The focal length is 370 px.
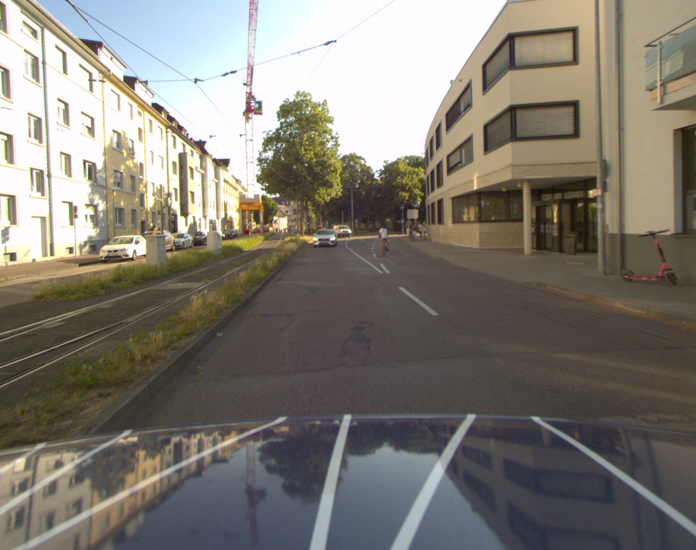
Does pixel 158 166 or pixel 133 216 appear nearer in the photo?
pixel 133 216

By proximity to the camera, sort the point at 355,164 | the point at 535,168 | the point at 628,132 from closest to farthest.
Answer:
the point at 628,132, the point at 535,168, the point at 355,164

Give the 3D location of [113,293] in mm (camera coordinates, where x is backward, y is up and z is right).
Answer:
(-9932, -455, -6281)

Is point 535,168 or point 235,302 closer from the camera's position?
point 235,302

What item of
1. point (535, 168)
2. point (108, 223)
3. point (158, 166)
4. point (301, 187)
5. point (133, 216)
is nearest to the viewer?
point (535, 168)

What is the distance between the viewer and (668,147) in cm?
796

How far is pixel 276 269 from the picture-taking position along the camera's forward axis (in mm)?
13863

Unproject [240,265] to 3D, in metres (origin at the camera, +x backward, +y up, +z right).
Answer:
(-16.63, 0.48, -4.90)

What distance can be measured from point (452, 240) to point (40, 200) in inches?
983

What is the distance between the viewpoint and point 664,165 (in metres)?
8.12

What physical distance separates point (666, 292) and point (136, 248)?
22897mm

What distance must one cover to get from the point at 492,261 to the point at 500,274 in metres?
3.11

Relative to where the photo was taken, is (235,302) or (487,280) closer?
(235,302)

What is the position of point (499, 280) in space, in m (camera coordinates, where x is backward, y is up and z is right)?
(-10.01, -0.11, 4.10)

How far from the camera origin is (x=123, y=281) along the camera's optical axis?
11.0 m

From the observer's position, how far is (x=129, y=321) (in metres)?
7.03

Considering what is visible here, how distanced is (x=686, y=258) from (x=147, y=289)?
44.7 feet

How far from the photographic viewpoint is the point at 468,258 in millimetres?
15547

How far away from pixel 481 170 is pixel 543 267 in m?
8.40

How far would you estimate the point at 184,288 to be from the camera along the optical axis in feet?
35.1

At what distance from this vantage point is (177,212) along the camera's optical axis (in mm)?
42966

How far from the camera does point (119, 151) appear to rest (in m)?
28.1

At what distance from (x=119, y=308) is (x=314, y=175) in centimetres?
3460
